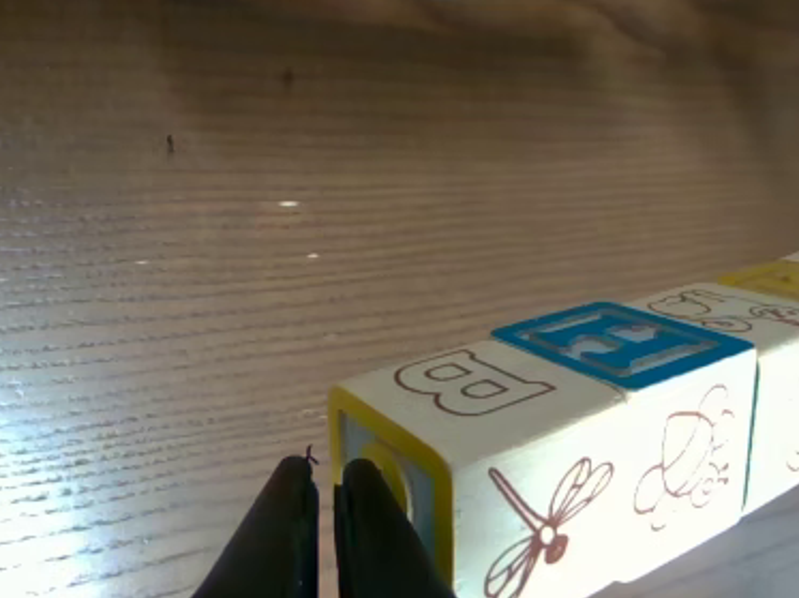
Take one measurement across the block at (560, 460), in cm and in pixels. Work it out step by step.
Real size ≈ 4.2 cm
Edge pixels: (515, 324), (602, 586)
Size in the image = √((602 − 515)² + (586 − 324)²) = 276 px
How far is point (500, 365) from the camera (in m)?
0.11
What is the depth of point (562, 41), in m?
0.24
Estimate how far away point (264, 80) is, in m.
0.19
